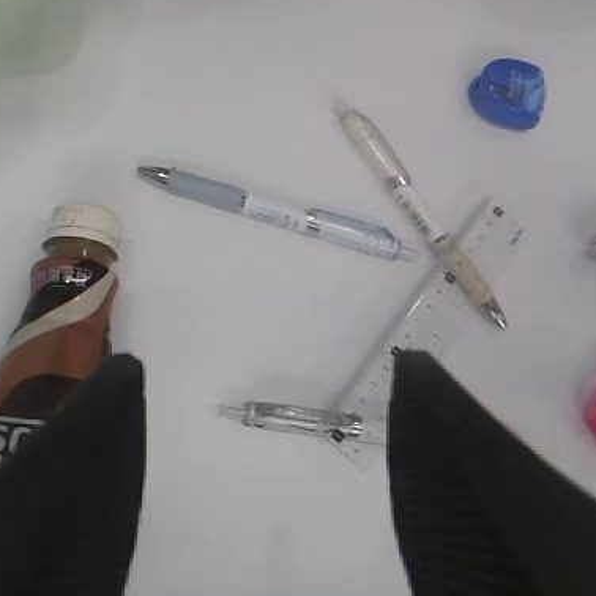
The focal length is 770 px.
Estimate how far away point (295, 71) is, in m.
0.437
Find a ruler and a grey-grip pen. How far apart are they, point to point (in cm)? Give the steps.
Ruler: at (437, 312), depth ≈ 38.7 cm
Grey-grip pen: at (353, 234), depth ≈ 39.7 cm
Offset across the image ≈ 5.6 cm
Depth offset = 39.7 − 38.7 = 1.0 cm
Straight-line distance = √(offset across the image² + depth offset²) = √(5.6² + 1.0²) = 5.7 cm
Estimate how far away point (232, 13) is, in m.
0.443
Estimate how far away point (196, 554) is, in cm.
33.5
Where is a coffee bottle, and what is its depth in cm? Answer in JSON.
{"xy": [59, 344], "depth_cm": 30.9}
